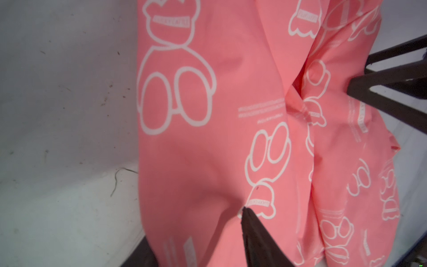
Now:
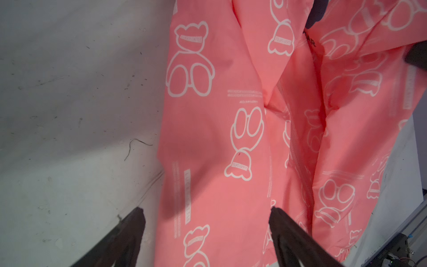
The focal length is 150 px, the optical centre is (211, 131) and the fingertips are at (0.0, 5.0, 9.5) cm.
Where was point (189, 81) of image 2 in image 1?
[174, 103]
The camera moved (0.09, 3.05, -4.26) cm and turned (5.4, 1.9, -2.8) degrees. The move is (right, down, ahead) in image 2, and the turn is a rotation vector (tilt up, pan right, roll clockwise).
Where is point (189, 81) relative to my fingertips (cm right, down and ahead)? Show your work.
In image 1: (174, 103)
Lens distortion: small
With the camera's turn undone = (174, 103) rotated by (-5.4, -1.9, 2.8) degrees = (170, 115)
Shift in y = 115 - 81 = 34 px
Pixels from centre = 115 - 131 = -16 px
Depth = (focal length * move down - pixels from centre * move ahead) / shift = (150 * 3.05 - (-16) * (-4.26)) / 34 = (457.5 - 68.16) / 34 = 389.34 / 34 = 11.5 cm
Right of the camera: about -1.7 cm
Down from the camera: about -3.6 cm
Offset = (right, down, depth) - fingertips = (-1.7, -3.6, 11.5) - (0.0, 5.0, 9.5) = (-1.7, -8.6, 2.0) cm
Between the fingers? no
